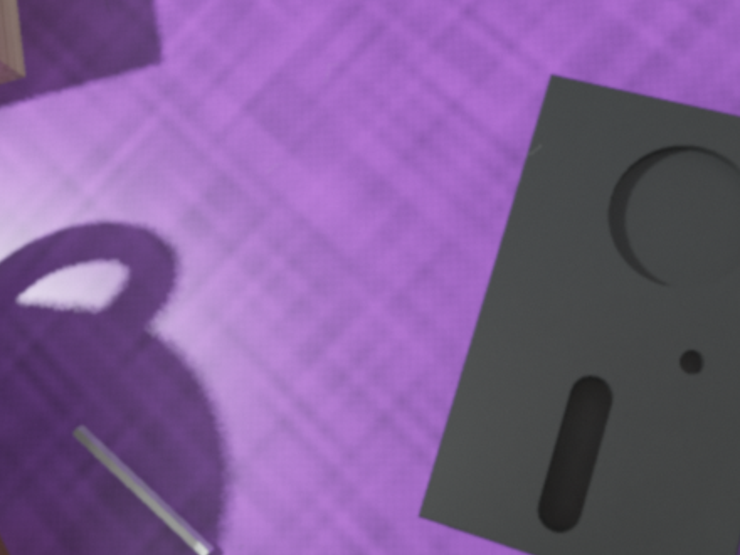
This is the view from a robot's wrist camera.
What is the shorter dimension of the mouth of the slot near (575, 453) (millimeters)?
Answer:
9 mm
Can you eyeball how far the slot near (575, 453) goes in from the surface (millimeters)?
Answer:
15 mm
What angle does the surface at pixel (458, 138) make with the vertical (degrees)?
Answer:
90 degrees
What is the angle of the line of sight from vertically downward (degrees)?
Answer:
17 degrees
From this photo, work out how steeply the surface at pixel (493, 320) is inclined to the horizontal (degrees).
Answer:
0 degrees
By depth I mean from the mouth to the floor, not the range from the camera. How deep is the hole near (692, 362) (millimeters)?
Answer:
6 mm
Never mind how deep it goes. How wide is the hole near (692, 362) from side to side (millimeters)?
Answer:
5 mm
